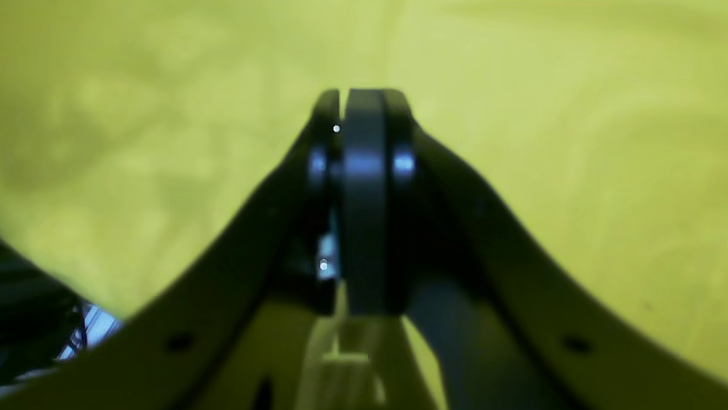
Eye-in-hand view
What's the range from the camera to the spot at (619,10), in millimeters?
225 mm
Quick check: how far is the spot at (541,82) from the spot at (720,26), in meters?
0.090 m
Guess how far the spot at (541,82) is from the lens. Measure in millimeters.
221 mm
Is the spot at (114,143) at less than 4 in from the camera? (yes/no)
no
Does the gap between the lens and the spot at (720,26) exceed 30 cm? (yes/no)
no
